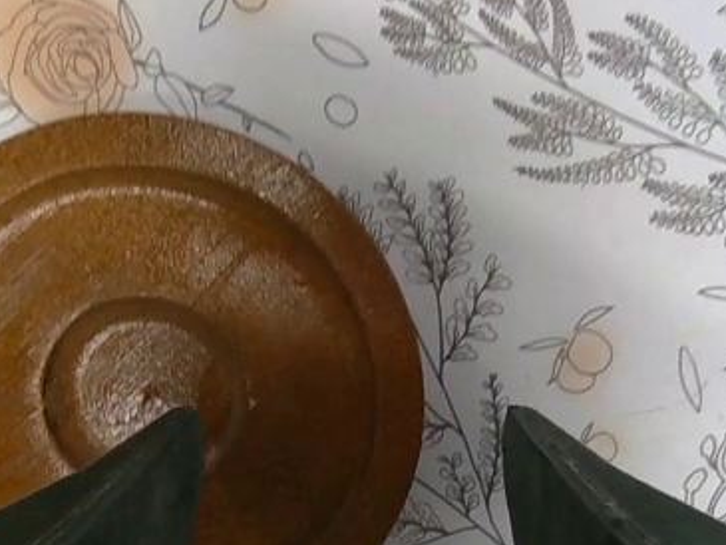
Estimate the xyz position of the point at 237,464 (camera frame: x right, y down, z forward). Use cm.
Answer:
(-2.5, 3.8, 15.1)

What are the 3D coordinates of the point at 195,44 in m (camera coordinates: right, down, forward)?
(-0.032, -0.044, 0.153)

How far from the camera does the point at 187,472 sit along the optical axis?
0.130 metres

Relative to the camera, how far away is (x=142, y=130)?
14.4 cm

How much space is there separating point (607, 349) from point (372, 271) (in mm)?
51

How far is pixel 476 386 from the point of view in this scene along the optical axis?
0.521 ft

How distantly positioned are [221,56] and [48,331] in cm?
6.3

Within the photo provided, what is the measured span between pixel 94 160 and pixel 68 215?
1.2 cm

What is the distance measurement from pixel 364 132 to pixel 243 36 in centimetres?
2.9

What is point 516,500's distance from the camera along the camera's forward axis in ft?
0.431

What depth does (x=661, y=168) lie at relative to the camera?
0.507 ft

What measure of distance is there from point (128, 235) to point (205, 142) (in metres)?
0.023

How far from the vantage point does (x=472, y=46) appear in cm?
15.3

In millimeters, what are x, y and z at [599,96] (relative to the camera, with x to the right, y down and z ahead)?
(46, -34, 153)

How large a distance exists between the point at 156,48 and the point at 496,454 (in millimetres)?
106

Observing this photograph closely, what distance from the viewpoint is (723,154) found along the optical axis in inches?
6.07

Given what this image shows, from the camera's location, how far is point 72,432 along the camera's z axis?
0.504 feet

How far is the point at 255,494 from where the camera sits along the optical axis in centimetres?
15.2
